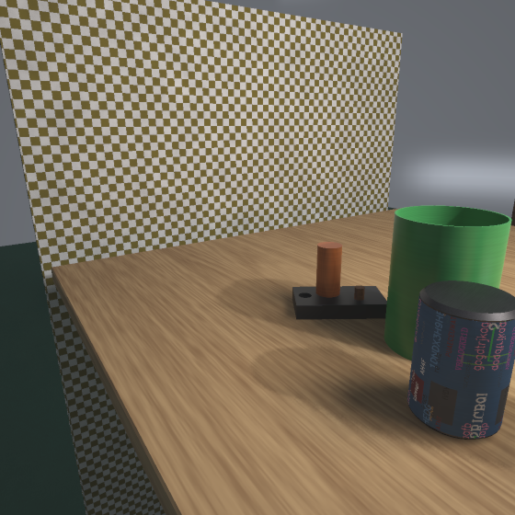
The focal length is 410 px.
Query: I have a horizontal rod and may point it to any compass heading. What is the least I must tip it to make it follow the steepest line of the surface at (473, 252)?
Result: Approx. 90 degrees.
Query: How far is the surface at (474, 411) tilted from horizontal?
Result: Approx. 90 degrees.
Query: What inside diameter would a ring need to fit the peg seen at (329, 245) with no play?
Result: Approx. 33 mm.
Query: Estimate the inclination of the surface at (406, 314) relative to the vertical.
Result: Approx. 0 degrees.
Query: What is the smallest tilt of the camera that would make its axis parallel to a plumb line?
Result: Approx. 72 degrees.
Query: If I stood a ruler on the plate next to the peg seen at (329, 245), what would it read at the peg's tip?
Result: Approx. 69 mm.
